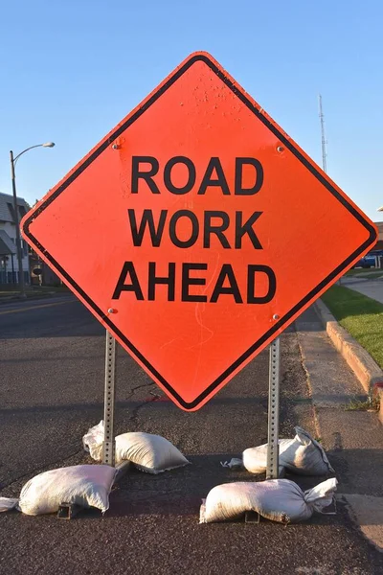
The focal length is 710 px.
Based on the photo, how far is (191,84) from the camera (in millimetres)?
4254

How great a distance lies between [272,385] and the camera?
4.23 m

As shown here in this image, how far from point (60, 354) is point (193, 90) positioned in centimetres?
787

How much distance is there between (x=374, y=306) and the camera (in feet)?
56.6

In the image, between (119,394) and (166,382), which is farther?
(119,394)

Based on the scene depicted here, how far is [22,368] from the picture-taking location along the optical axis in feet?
32.4

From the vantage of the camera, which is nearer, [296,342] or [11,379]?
[11,379]

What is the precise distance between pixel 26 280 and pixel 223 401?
59930 millimetres

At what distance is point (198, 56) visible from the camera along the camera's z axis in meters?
4.23

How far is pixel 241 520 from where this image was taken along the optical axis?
3943 millimetres

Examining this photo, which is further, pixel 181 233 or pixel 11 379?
pixel 11 379

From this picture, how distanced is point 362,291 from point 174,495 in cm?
2399

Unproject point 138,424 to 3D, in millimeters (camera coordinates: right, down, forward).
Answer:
(-484, 1244, 6461)

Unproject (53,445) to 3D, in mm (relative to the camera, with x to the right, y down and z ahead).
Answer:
(-1101, 1254, 5641)

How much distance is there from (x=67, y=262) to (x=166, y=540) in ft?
5.64

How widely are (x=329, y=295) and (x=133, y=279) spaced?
927 inches

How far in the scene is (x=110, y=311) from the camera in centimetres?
429

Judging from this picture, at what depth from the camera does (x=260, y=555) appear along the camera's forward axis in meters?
3.52

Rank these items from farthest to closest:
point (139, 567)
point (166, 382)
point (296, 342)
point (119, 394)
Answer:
point (296, 342) > point (119, 394) > point (166, 382) > point (139, 567)

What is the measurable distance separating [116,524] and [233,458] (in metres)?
1.34

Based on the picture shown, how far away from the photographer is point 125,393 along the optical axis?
8.09 metres

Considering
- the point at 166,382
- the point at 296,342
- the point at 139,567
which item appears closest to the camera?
the point at 139,567

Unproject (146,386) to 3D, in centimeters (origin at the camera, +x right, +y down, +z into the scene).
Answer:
(-55, 120, 855)
